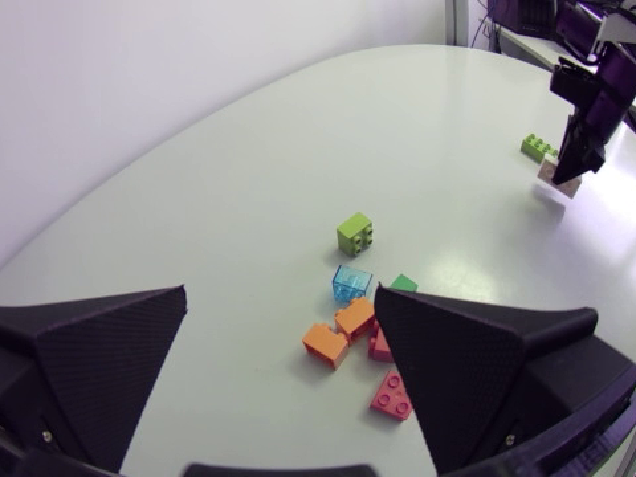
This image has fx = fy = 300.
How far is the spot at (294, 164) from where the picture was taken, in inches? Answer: about 16.3 in
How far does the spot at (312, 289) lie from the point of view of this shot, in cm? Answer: about 29.0 cm
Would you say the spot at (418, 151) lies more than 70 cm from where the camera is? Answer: no
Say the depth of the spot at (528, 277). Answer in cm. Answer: about 25.8 cm
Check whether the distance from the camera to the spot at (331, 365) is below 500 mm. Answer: yes
